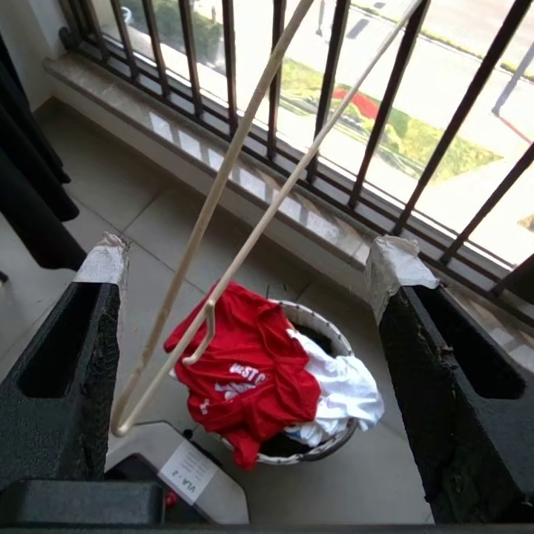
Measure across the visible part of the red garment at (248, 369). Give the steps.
Real span ≈ 27.6 cm
Endpoints: (191, 415), (289, 337)
Apparent span = sqrt((289 - 191)^2 + (415 - 337)^2) = 125 px
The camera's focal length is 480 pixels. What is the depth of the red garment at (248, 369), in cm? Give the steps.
Distance = focal length * real span / apparent span = 480 * 27.6 / 125 = 106.0 cm
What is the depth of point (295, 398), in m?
0.992
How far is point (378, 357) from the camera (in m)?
1.396
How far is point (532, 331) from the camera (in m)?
1.105
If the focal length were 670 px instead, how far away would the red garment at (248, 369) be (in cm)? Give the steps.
Distance = focal length * real span / apparent span = 670 * 27.6 / 125 = 147.9 cm
